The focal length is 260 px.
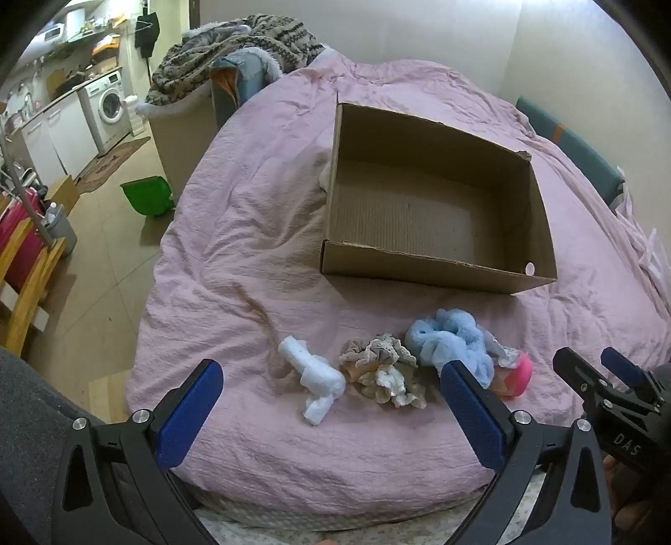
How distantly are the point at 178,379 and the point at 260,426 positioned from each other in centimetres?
9.5

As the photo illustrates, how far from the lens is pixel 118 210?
1.036 m

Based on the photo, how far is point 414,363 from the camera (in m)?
0.208

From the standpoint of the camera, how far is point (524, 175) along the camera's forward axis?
276 mm

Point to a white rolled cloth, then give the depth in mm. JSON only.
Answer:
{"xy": [315, 377], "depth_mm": 195}

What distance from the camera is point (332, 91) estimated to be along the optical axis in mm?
743

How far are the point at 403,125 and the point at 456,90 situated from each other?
1248 mm

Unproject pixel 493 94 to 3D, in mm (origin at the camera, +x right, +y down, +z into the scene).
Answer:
(1169, -1385, 1217)

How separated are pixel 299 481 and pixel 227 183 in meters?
0.389

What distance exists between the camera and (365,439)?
0.184m

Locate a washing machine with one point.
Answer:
[107,105]

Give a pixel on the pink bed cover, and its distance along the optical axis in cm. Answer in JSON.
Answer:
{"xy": [252, 252], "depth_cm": 29.7}

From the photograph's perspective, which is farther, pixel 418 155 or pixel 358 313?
pixel 418 155

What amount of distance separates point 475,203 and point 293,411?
1.243ft

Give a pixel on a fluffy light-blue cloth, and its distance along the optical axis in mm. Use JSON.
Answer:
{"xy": [449, 340], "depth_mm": 195}

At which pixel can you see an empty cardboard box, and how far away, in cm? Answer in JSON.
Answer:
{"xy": [436, 268], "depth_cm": 23.5}

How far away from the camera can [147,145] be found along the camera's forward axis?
5.011ft

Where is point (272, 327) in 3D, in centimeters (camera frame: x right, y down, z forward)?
(-5.7, 4.0, 24.0)

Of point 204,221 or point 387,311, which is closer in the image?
point 387,311

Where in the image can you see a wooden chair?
(34,274)

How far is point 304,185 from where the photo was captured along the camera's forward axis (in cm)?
37.3

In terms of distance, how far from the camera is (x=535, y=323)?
0.261 m
